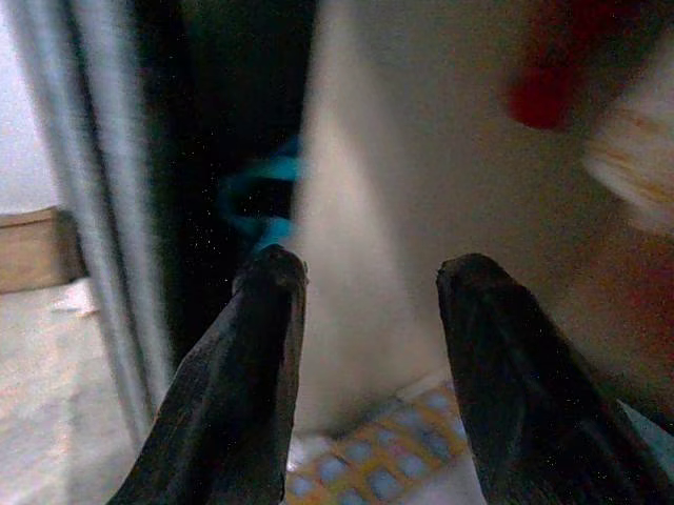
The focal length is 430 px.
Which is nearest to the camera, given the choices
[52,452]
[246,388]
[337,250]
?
[246,388]

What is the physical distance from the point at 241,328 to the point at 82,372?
97.2cm

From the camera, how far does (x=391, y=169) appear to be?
1.054 ft

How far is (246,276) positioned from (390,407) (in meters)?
0.513

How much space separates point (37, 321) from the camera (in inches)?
36.72

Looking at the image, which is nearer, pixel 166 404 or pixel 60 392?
pixel 166 404

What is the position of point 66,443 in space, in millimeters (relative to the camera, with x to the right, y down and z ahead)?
(-483, 347, 768)

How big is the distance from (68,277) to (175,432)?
3.696 ft

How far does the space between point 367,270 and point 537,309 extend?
319 mm

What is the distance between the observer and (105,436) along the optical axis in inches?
30.93

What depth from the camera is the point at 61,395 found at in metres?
0.829

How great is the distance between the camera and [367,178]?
0.319 metres

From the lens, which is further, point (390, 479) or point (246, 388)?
point (390, 479)

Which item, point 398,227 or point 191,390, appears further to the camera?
point 398,227

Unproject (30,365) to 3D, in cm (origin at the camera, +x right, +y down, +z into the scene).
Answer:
(-61.7, 23.3, 86.3)

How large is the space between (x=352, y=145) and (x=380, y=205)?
6.6 centimetres

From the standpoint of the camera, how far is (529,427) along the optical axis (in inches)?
2.35

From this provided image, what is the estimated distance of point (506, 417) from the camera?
0.065 meters

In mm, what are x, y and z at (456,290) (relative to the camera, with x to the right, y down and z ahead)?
(25, 9, 88)

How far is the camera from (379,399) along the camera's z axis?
0.570 meters

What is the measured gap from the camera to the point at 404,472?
44.5 centimetres

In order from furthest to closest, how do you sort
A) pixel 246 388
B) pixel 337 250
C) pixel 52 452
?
1. pixel 52 452
2. pixel 337 250
3. pixel 246 388

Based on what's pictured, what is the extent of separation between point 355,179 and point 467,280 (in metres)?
0.239
